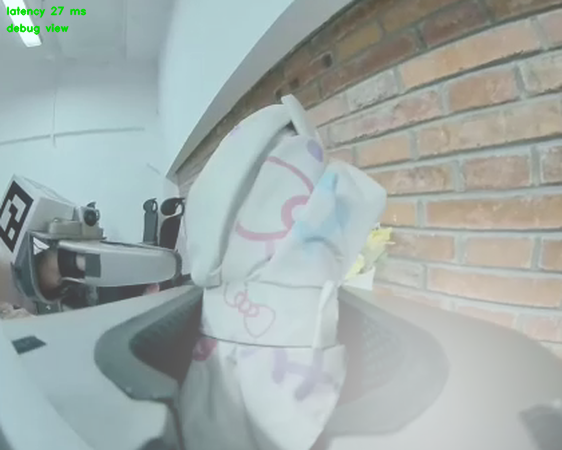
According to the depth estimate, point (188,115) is 87 cm from the camera.
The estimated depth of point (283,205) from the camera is 8 cm.
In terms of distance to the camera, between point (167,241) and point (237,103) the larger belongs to point (167,241).
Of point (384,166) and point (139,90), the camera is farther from point (139,90).
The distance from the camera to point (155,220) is 200 cm.
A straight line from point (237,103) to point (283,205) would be 81 cm long.
